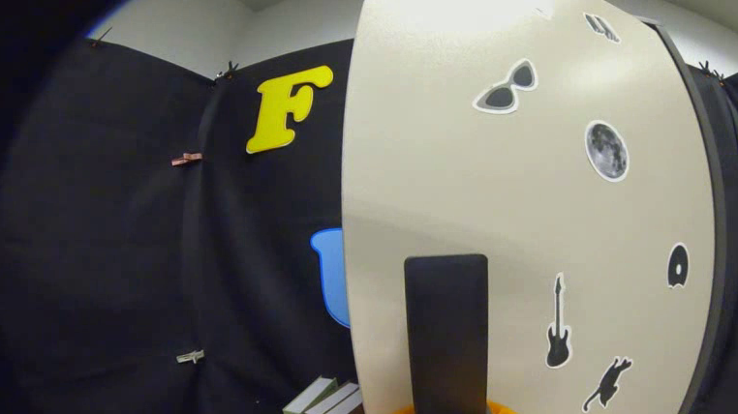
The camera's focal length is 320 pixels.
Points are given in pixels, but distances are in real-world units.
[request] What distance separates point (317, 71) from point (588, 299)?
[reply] 37.8 in.
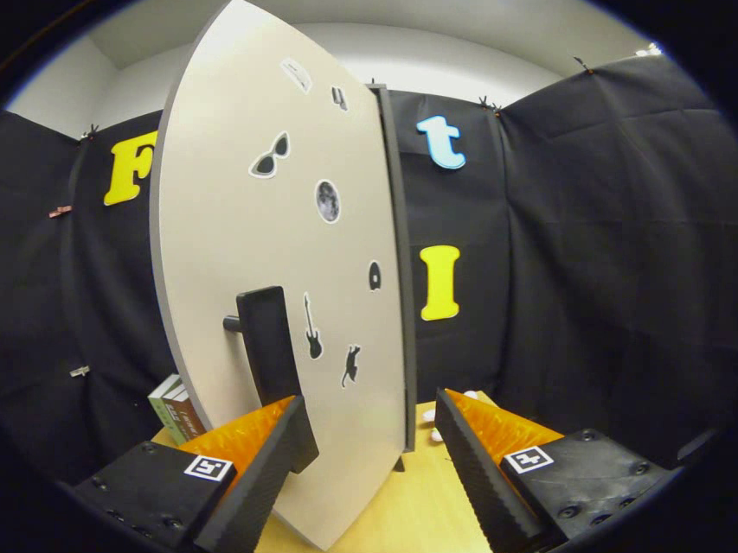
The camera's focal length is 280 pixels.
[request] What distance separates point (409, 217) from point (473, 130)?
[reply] 24.2 in.
